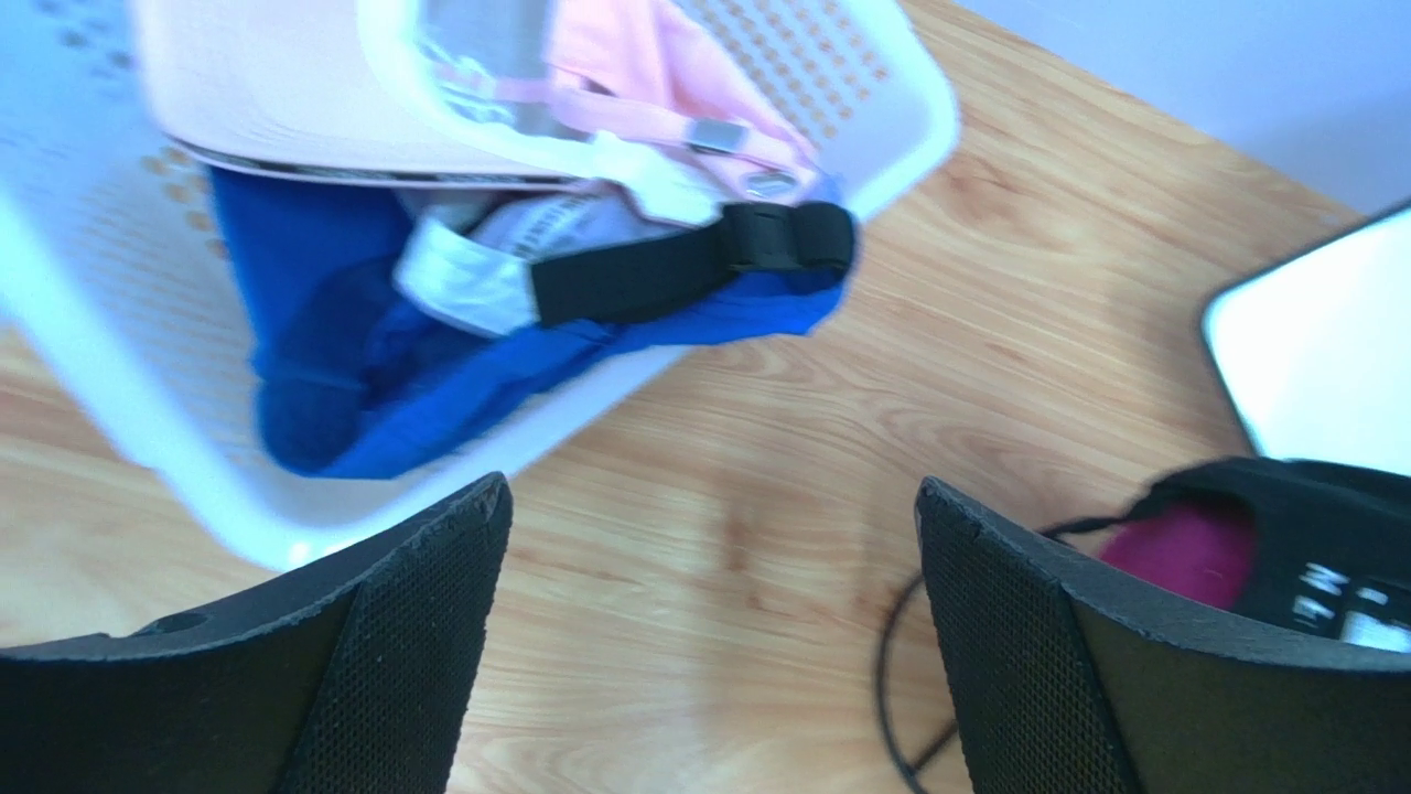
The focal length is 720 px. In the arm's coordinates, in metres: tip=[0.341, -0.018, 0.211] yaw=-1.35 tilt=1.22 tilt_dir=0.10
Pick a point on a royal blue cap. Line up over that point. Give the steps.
Royal blue cap: at (380, 372)
Spot straight below the gripper: (578, 577)
Gap right in the picture ≈ -0.086 m
Gap up in the picture ≈ 0.061 m
Picture right, in the arm's axes = (cos(yaw), sin(yaw)) = (cos(-1.35), sin(-1.35)) = (0.219, -0.976)
Picture up, in the arm's axes = (-sin(yaw), cos(yaw)) = (0.976, 0.219)
Move = gap right * picture right + gap up * picture up = -0.086 * (0.219, -0.976) + 0.061 * (0.976, 0.219) = (0.041, 0.097) m
Target = tip + move = (0.341, -0.018) + (0.041, 0.097) = (0.382, 0.079) m
Length of the move = sqrt(0.041^2 + 0.097^2) = 0.105 m
Lined up already (within 0.02 m)? 0.105 >= 0.02, so no
